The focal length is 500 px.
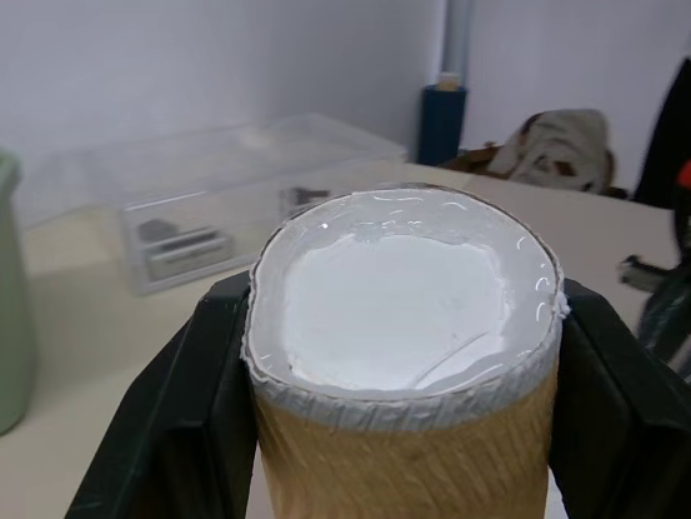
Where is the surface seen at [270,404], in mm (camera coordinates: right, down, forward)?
(-10, 19, 66)

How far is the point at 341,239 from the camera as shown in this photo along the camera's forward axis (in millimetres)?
84

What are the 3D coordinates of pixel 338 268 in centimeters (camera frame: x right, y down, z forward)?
(-0.1, 0.1, 8.1)

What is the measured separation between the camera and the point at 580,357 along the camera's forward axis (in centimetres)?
6.8

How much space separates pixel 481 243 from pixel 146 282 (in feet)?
1.441

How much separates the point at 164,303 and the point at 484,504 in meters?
0.413

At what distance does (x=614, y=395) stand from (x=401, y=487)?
0.029m

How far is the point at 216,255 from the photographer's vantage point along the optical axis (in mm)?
503

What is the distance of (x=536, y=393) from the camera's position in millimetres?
65

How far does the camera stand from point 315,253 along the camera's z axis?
0.271 ft

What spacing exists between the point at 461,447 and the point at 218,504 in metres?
0.032

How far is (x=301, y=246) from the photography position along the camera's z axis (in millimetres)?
83

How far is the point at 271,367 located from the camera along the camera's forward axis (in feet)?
0.217

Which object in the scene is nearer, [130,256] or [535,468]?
[535,468]

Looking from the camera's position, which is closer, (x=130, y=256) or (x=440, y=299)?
(x=440, y=299)

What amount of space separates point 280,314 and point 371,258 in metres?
0.018

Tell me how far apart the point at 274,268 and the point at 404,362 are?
2.7 cm

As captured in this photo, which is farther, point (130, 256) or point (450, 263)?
point (130, 256)

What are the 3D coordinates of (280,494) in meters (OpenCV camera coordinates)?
(-0.010, 0.035, 0.074)

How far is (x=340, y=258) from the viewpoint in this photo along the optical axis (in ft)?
0.269

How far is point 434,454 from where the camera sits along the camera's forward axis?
2.43 inches
